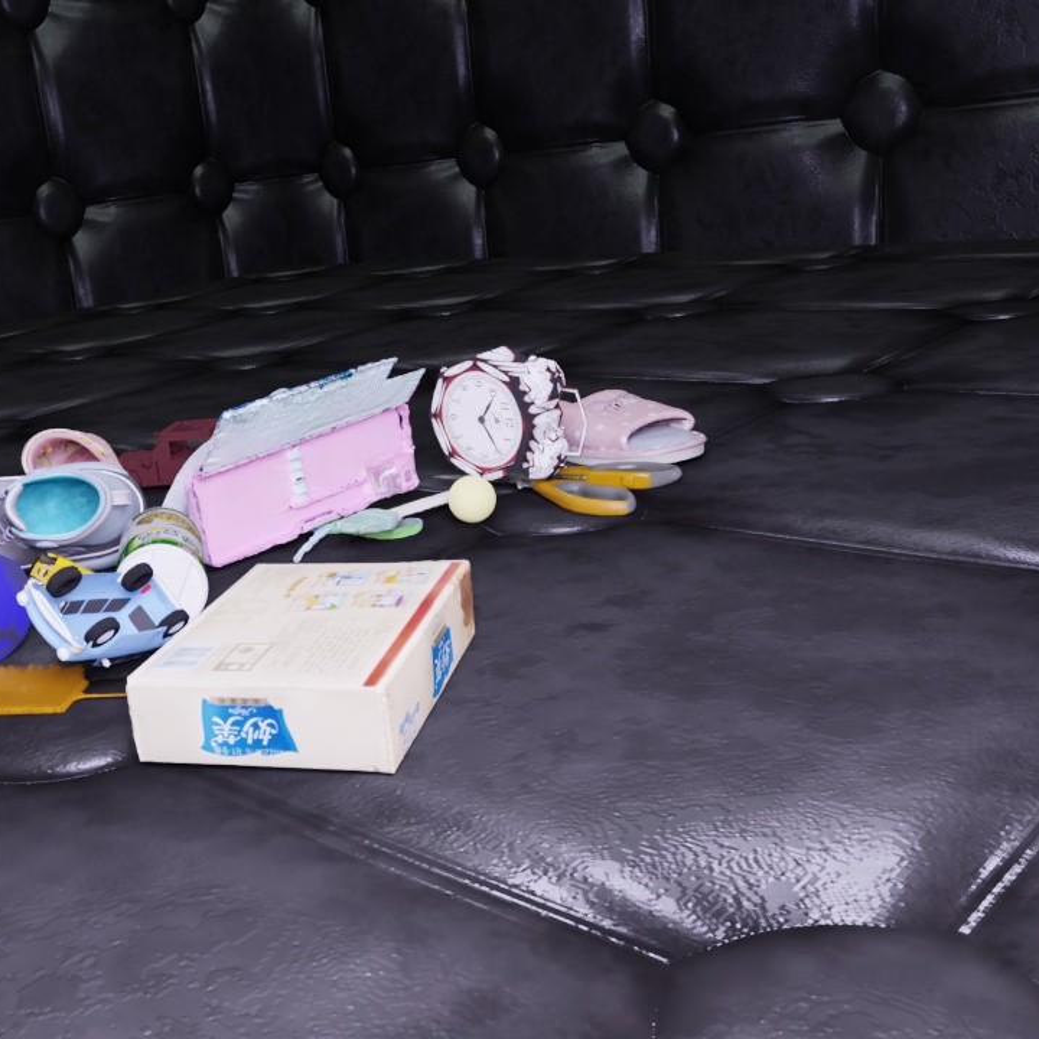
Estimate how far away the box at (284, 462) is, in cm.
110.8
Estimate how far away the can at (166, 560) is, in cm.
100.2
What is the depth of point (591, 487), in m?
1.17
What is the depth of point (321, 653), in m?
0.78
